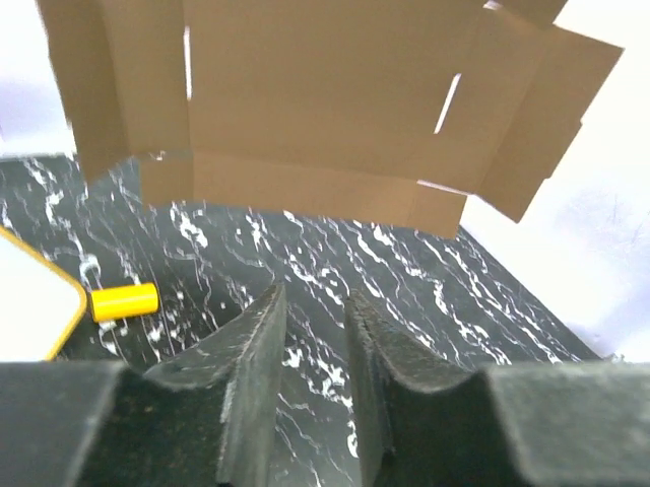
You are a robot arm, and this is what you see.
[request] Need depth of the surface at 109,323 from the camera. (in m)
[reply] Roughly 0.391 m
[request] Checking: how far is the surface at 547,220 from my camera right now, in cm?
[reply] Roughly 76.1 cm
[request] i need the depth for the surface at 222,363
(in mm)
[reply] Roughly 77 mm
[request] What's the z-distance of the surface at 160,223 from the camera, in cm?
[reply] Roughly 50.2 cm
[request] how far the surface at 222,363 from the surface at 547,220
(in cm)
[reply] Roughly 82.9 cm
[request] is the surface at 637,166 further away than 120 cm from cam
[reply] No
